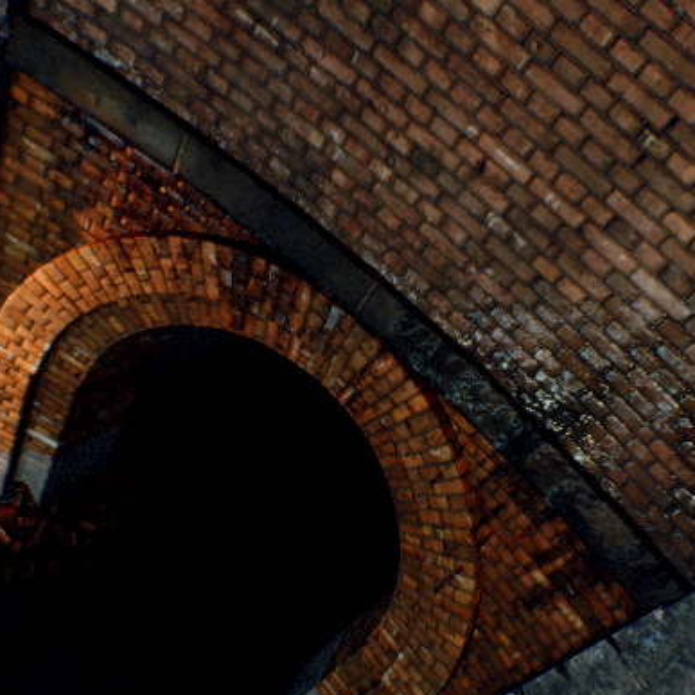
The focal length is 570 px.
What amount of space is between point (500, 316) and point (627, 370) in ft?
2.48

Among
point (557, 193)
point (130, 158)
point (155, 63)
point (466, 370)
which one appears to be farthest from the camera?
point (130, 158)

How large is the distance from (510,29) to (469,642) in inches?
144

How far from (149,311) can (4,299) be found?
1.19 m

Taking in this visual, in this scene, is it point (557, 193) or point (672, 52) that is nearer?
point (672, 52)

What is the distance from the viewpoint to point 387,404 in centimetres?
368

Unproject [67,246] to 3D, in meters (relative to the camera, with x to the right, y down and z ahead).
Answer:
(-1.94, -0.66, 4.36)

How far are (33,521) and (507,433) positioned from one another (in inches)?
201

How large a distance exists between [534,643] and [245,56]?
3916mm

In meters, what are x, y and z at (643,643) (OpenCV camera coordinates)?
(1.61, 1.60, 2.79)

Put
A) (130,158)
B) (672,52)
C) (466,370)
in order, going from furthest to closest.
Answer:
(130,158), (466,370), (672,52)

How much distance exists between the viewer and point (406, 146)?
330 centimetres

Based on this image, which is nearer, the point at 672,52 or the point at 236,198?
the point at 672,52

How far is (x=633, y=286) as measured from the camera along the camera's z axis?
9.42 feet

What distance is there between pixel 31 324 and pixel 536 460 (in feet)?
12.5

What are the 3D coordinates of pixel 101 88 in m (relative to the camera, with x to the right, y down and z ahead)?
(-1.38, -1.44, 3.68)

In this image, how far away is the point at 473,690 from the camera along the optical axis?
378cm

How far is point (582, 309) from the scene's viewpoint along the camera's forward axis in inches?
119

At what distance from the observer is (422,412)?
11.6 feet

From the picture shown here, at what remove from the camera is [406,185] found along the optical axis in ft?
11.0

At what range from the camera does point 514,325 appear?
326 centimetres

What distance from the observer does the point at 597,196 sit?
2.90 m

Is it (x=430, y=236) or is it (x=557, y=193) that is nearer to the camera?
(x=557, y=193)
